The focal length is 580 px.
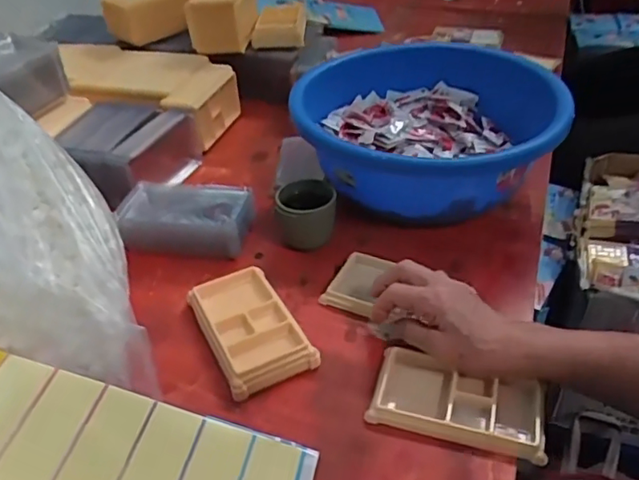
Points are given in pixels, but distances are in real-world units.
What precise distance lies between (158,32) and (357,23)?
0.475 metres

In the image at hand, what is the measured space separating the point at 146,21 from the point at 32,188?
514mm

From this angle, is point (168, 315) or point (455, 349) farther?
point (168, 315)

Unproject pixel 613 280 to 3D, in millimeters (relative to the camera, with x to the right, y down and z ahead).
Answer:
(399, 54, 783)

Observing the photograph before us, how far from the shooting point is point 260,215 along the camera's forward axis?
66.9 cm

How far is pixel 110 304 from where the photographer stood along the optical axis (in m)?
0.475

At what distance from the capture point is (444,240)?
648 millimetres

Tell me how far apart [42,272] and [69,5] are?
3.807ft

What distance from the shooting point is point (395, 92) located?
2.681 ft

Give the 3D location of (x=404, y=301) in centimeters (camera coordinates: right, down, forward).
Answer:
(7.3, 5.3, 49.4)

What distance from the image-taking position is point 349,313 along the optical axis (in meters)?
0.573

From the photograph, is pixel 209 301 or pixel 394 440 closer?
pixel 394 440

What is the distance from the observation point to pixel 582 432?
91.2cm

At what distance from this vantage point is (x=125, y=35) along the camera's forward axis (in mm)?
971

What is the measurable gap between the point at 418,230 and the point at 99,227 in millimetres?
346

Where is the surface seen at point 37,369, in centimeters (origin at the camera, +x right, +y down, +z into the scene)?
(-21.9, 10.1, 44.7)

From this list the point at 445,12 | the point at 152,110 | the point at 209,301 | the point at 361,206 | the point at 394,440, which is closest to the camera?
the point at 394,440

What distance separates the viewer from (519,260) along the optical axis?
2.050ft

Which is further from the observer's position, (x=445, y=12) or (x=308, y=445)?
(x=445, y=12)

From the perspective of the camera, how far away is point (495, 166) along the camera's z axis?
576mm

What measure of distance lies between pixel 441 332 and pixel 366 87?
435 mm

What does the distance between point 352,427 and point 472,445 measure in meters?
0.095

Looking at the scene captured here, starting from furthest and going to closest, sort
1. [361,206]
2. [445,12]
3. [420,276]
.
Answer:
[445,12]
[361,206]
[420,276]
